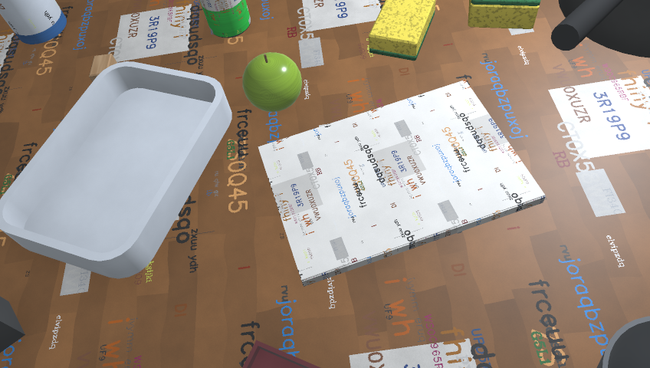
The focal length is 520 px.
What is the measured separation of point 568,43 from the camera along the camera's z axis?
408mm

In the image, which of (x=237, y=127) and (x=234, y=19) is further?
(x=234, y=19)

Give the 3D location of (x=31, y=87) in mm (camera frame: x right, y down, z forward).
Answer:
(-362, -119, 647)

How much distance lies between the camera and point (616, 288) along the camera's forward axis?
430mm

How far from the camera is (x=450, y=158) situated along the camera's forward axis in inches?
19.92

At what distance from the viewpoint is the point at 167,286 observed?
0.476m

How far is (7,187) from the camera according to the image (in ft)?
1.843

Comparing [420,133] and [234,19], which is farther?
[234,19]

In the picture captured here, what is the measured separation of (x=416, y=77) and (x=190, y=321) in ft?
1.144

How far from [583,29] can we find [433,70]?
200 mm

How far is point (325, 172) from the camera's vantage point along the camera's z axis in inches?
20.20

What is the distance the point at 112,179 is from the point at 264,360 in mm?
259

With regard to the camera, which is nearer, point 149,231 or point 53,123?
point 149,231

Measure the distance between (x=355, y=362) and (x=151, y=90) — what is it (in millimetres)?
392

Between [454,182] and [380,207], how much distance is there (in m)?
0.074

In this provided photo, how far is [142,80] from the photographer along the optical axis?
606 millimetres

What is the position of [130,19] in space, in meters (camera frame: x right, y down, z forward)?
(-0.260, -0.220, 0.701)

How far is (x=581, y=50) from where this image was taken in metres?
0.581

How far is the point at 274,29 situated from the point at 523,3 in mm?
294

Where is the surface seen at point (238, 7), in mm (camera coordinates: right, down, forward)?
(-103, -212, 628)

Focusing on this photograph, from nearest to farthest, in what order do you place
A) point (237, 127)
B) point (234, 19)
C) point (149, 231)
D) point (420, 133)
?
1. point (149, 231)
2. point (420, 133)
3. point (237, 127)
4. point (234, 19)

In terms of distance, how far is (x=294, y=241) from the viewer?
1.555 feet

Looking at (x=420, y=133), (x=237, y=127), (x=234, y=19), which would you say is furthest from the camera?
(x=234, y=19)
